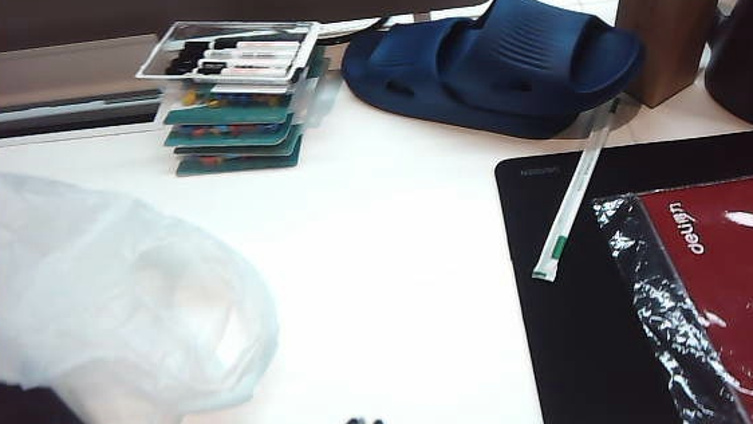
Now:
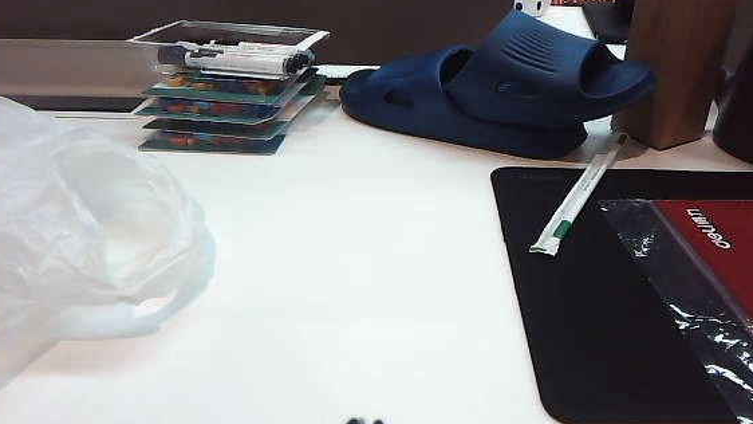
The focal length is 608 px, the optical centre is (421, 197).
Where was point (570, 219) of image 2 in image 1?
[566, 233]
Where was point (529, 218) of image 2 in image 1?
[531, 227]
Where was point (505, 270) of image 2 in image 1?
[514, 297]
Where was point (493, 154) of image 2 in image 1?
[495, 137]
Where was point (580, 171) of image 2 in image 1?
[576, 156]
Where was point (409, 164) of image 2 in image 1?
[420, 163]
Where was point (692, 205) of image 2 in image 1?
[674, 198]
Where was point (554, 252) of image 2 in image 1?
[552, 277]
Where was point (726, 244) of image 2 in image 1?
[701, 249]
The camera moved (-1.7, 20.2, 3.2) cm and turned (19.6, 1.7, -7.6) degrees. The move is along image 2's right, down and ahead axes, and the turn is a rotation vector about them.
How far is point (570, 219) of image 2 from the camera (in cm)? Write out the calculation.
In image 1: (566, 233)
Lens distortion: small
With the camera's turn undone = (566, 233) rotated by (-19.6, -1.7, 7.6) degrees = (538, 473)
Shift in y = 473 − 219 = 254 px
Pixels from centre = 473 − 197 = 276 px
Depth = (focal length × move down − pixels from centre × move ahead) ÷ shift = (608 × 20.2 − 276 × 3.2) ÷ 254 = (12281.6 − 883.2) ÷ 254 = 11398.4 ÷ 254 = 44.9 cm
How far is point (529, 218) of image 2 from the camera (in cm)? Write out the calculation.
In image 1: (531, 227)
Lens distortion: small
With the camera's turn undone = (531, 227) rotated by (-19.6, -1.7, 7.6) degrees = (501, 461)
Shift in y = 461 − 218 = 243 px
Pixels from centre = 461 − 197 = 264 px
Depth = (focal length × move down − pixels from centre × move ahead) ÷ shift = (608 × 20.2 − 264 × 3.2) ÷ 243 = (12281.6 − 844.8) ÷ 243 = 11436.8 ÷ 243 = 47.1 cm
